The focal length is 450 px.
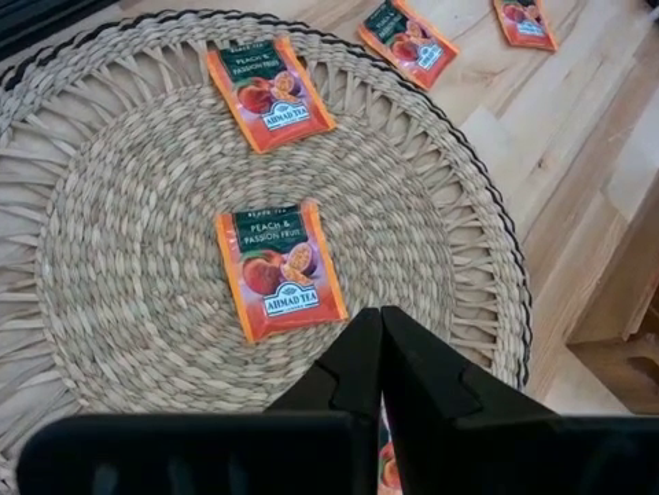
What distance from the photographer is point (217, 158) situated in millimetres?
278

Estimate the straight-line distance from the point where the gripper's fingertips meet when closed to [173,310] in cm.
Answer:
16.5

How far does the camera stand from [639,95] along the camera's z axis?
1.467 ft

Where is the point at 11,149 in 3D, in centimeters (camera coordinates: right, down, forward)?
(-17.3, -5.3, 24.5)

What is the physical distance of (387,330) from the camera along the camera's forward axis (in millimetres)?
90

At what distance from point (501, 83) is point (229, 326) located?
0.315m

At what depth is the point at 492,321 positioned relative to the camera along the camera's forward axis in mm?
303

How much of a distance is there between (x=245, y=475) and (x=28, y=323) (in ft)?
0.770

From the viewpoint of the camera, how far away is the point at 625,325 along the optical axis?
0.959ft

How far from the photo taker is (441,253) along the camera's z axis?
30.6 cm

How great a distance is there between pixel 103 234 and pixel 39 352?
6.7 cm

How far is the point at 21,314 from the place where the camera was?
222 mm

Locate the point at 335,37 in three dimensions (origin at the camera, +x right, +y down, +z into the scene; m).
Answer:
(0.005, -0.161, 0.342)

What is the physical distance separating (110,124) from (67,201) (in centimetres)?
5.4

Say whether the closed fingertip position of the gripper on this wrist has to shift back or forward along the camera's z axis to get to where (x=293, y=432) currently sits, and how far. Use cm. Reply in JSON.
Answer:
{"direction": "back", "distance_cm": 7.4}

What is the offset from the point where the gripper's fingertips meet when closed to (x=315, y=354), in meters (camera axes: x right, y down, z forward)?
(-0.021, 0.042, 0.150)

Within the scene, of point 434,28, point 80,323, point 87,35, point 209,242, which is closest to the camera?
point 80,323

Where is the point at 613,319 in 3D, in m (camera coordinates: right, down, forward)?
(0.202, 0.051, 0.308)

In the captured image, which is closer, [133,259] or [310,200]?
[133,259]

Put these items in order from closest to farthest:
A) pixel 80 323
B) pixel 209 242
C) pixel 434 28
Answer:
pixel 80 323 < pixel 209 242 < pixel 434 28

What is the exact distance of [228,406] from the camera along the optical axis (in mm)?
235

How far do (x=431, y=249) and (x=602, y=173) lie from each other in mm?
208

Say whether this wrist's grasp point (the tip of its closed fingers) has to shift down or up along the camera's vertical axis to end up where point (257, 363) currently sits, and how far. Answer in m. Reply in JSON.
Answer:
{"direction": "down", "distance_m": 0.044}

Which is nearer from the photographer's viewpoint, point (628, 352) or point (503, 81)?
point (628, 352)

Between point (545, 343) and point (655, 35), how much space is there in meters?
0.417

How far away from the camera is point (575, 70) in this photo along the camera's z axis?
428 mm

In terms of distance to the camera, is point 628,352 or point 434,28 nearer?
point 628,352
